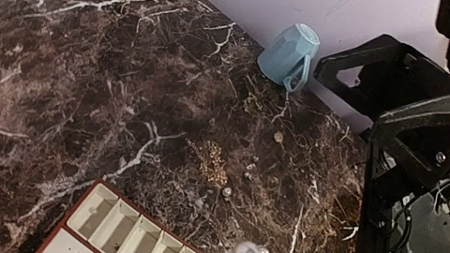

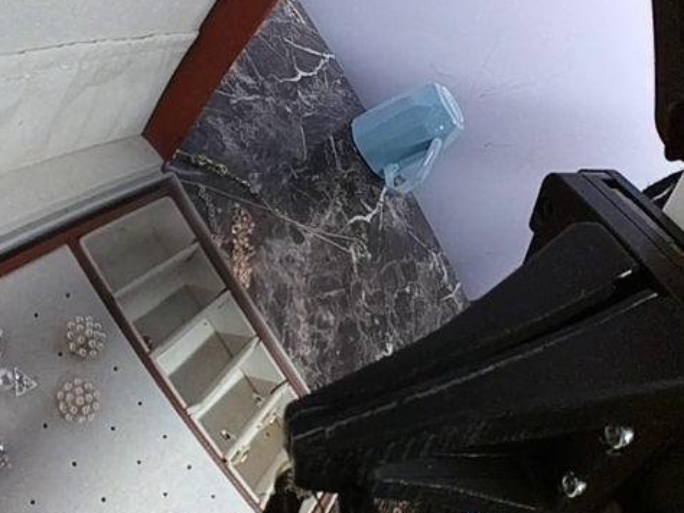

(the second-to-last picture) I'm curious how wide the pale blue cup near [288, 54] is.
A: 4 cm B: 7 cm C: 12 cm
C
